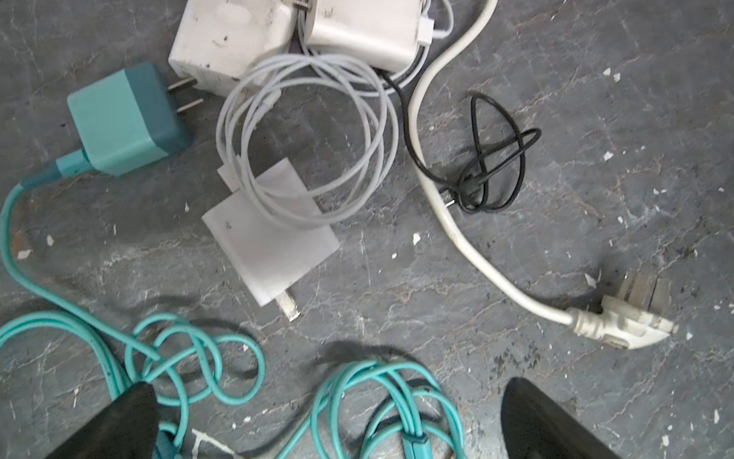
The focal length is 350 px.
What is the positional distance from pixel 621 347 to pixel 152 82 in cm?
28.7

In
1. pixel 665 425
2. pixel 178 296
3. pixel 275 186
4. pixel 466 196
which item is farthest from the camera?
pixel 665 425

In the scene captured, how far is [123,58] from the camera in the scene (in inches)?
7.41

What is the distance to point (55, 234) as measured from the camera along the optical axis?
6.98 inches

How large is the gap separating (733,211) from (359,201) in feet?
0.828

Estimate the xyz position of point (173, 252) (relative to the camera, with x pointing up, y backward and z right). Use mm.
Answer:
(-12, -189, -108)

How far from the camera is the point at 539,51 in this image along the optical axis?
0.778ft

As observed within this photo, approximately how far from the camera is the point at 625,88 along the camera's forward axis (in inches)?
9.72

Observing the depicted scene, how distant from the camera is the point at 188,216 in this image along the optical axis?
0.629ft

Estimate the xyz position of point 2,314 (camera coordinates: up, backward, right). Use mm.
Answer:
(-42, -171, -192)

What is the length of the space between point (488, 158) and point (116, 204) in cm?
22.0

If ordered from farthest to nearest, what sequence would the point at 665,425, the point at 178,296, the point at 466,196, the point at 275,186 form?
the point at 665,425
the point at 466,196
the point at 178,296
the point at 275,186

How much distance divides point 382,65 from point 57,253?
0.204 metres

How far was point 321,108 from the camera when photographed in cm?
20.9

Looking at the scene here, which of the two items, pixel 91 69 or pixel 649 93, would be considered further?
pixel 649 93

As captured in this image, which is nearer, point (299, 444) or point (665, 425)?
point (299, 444)

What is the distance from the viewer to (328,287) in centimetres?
20.4

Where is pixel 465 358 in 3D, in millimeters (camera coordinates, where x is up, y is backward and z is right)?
(-69, -217, 55)

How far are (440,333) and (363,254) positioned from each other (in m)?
0.061

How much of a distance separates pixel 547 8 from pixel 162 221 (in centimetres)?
27.4

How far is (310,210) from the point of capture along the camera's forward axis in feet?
0.580

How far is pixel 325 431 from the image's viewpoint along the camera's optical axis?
0.200 meters

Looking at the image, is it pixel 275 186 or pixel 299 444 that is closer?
pixel 275 186
